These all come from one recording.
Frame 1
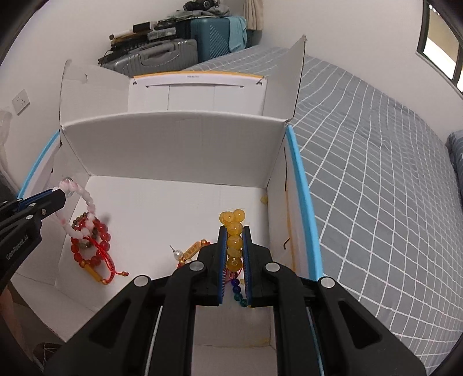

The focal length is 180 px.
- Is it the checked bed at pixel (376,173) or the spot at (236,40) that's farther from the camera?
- the spot at (236,40)
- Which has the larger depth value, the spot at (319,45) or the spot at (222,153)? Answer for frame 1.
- the spot at (319,45)
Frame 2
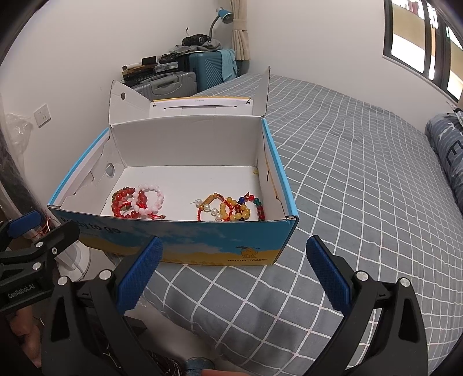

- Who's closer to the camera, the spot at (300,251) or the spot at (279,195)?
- the spot at (279,195)
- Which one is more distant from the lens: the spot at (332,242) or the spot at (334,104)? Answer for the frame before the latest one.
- the spot at (334,104)
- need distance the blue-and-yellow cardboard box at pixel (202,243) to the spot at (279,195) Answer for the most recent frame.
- approx. 10.3 cm
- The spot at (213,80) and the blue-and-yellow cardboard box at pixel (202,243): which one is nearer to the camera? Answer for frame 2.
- the blue-and-yellow cardboard box at pixel (202,243)
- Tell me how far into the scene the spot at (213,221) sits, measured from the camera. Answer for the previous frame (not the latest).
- approx. 23.4 cm
